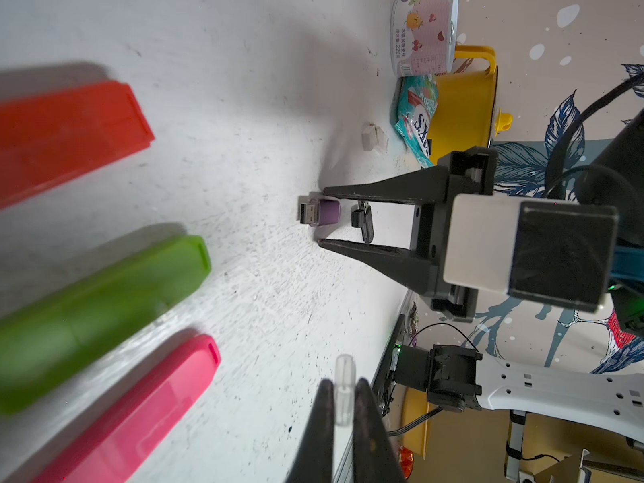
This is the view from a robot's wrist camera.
Input: Tell me which of the surface at (207,220) and the surface at (281,253) is more distant from the lens.
a. the surface at (281,253)
b. the surface at (207,220)
Output: a
Input: Tell me which of the surface at (177,157) and the surface at (340,242) is more distant from the lens.
a. the surface at (340,242)
b. the surface at (177,157)
Output: a
Input: Tell me which of the surface at (234,465) and the surface at (164,195) is more distant from the lens.
a. the surface at (164,195)
b. the surface at (234,465)
Output: b
Input: Tell me how far into the scene the surface at (179,93) sits, measured from the camera.
a. 9.2 cm
b. 34.3 cm
c. 17.8 cm
Output: a
